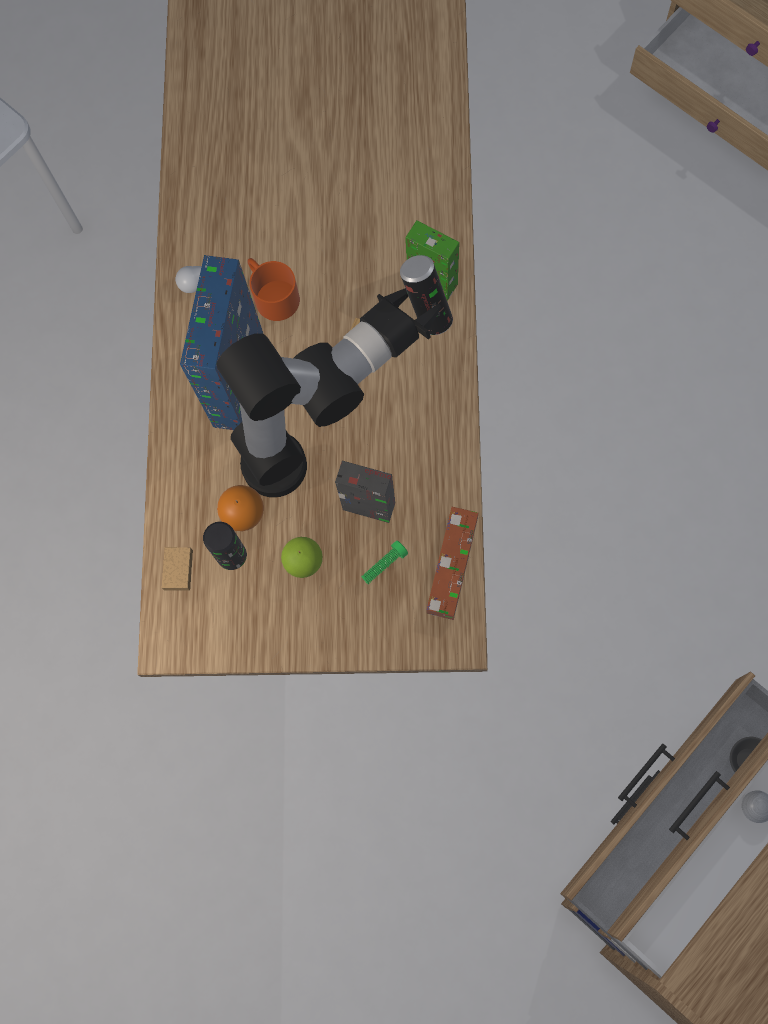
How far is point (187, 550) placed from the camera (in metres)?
2.066

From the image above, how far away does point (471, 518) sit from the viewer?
2045 millimetres

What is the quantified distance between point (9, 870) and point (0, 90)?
206.3 cm

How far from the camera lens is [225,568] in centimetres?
206.6

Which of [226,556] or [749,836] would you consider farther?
[749,836]

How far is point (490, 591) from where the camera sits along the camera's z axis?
112.93 inches

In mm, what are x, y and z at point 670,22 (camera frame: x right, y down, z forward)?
(693, -1185, 2907)

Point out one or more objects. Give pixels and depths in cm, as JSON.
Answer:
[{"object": "can", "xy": [426, 291], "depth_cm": 181.3}, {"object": "box", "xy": [436, 250], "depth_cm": 204.3}]

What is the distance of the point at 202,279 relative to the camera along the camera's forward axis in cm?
190.2

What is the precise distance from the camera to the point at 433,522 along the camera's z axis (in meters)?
2.084

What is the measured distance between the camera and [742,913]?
78.84 inches

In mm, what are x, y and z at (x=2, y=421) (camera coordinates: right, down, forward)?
(-965, -229, 3038)

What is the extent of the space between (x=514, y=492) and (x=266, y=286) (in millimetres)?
968

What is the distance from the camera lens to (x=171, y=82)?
2.344m

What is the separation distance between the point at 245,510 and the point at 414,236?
21.62 inches

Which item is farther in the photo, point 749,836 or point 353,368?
point 749,836

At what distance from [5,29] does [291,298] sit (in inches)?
70.25

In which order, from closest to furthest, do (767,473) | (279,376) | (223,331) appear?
(279,376) < (223,331) < (767,473)
